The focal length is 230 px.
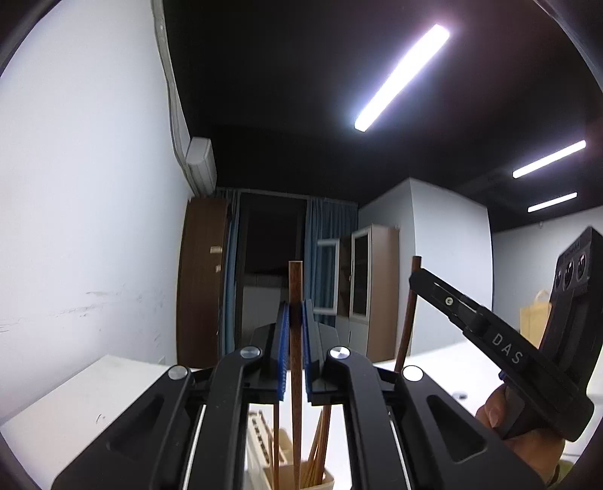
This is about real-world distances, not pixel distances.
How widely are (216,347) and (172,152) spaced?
191.1 centimetres

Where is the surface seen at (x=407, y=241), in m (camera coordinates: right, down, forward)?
(1.245, -0.138, 2.441)

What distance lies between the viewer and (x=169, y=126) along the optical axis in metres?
1.33

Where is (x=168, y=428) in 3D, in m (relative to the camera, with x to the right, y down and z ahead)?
(-0.035, 0.047, 0.041)

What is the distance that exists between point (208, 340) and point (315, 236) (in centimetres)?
211.0

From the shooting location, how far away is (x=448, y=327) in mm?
2261

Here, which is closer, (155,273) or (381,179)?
(155,273)

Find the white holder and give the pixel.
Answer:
(290, 481)

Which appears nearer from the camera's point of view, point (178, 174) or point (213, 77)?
point (213, 77)

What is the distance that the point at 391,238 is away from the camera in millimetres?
2541

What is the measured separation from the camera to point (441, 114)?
1.67 m

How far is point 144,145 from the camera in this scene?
1048 millimetres

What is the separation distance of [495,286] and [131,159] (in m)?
4.85

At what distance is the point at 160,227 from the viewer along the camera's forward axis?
157.2 cm

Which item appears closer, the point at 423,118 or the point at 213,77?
the point at 213,77

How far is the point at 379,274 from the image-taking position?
2447 millimetres

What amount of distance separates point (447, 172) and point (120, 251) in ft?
11.29

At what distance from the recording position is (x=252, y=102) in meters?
1.81
